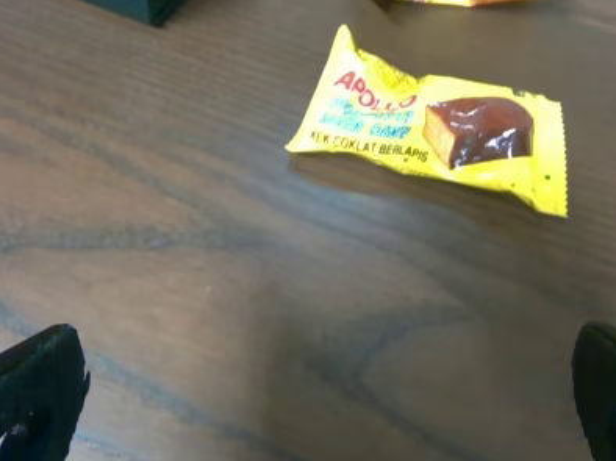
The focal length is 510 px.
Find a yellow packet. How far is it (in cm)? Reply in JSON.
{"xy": [472, 133], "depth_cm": 19.5}
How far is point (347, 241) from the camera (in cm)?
19.4
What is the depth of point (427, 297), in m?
0.188
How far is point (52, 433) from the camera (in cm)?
8.8
